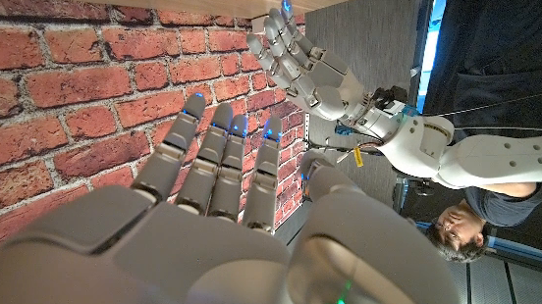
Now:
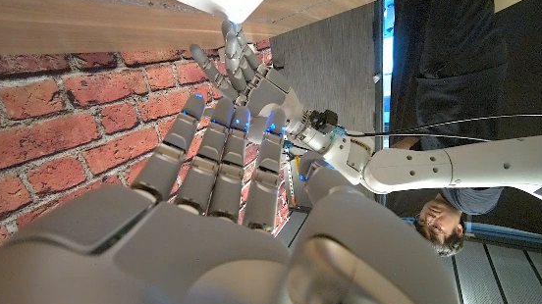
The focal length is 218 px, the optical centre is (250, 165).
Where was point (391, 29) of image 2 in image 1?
[438, 22]
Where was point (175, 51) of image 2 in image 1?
[209, 16]
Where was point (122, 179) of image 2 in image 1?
[148, 137]
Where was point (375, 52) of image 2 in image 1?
[417, 43]
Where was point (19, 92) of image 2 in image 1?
[62, 37]
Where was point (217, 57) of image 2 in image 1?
[251, 28]
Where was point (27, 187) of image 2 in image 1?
[65, 129]
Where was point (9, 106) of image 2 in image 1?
[53, 49]
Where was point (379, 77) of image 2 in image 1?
[417, 71]
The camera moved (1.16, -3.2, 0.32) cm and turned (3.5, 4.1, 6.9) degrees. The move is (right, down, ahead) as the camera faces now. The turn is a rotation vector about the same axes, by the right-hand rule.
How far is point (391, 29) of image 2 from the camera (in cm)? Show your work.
Match in image 1: (438, 22)
Lens distortion: small, but non-square pixels can throw off triangulation
Estimated depth: about 158.8 cm
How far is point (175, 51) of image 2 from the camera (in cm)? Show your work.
Match in image 1: (209, 16)
Lens distortion: small, but non-square pixels can throw off triangulation
Estimated depth: about 66.0 cm
